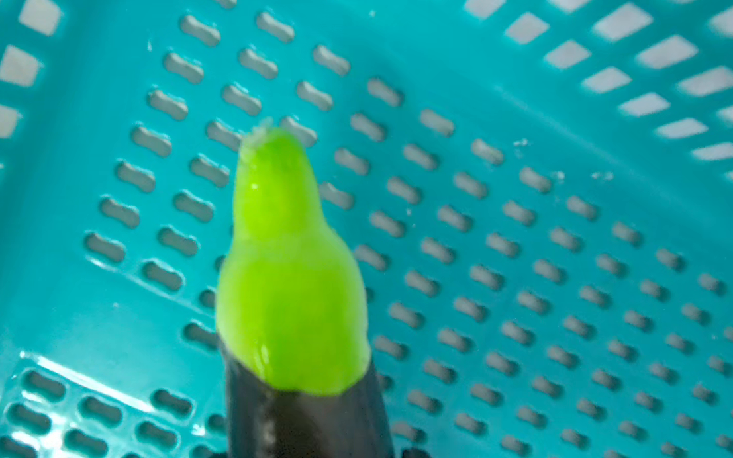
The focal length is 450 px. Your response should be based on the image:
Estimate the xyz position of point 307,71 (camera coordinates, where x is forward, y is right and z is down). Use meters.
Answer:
(0.108, -0.015, -0.036)

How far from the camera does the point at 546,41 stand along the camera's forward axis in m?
0.099

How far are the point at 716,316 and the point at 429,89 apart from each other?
0.342ft

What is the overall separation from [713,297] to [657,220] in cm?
2.9

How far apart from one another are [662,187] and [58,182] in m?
0.152

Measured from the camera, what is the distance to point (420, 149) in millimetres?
118

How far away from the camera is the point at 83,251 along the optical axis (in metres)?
0.102

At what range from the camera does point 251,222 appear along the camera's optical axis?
74mm

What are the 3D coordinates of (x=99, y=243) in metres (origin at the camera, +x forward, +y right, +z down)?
(0.104, -0.067, 0.003)

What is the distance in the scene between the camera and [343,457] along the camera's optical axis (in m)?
0.070

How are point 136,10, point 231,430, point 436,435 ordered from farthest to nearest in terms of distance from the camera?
point 436,435
point 136,10
point 231,430

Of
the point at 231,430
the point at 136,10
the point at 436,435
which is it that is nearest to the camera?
the point at 231,430

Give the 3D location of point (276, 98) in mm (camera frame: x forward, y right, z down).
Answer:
(107, -23, -30)

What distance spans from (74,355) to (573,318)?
135mm

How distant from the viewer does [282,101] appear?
0.352ft

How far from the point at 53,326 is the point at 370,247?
0.082 metres

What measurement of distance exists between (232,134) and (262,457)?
0.070m

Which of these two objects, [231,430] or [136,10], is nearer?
[231,430]

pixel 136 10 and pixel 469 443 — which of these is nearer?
pixel 136 10

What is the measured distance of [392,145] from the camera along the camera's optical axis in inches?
4.53

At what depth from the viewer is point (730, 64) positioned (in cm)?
8.8

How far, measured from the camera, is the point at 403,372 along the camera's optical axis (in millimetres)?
124

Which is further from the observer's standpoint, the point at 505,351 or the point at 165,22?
the point at 505,351
